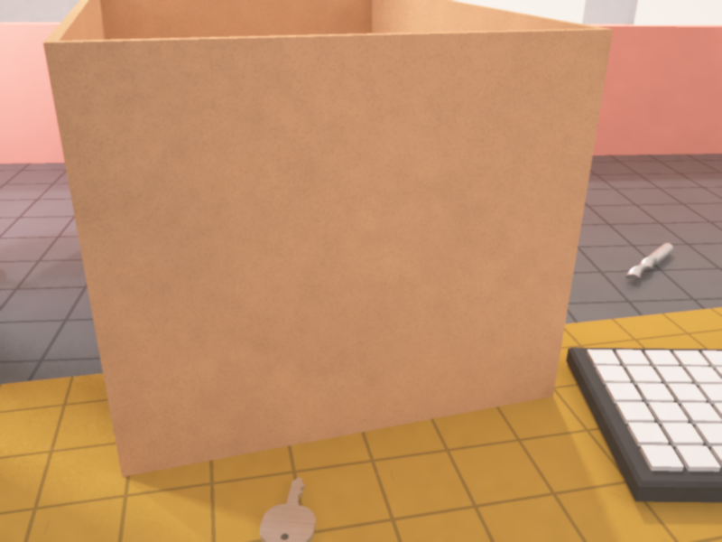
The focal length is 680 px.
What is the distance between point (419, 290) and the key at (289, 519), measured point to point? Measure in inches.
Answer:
5.3 inches.
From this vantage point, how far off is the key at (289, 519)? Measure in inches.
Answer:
13.0 inches.
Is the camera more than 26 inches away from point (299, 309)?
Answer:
No.
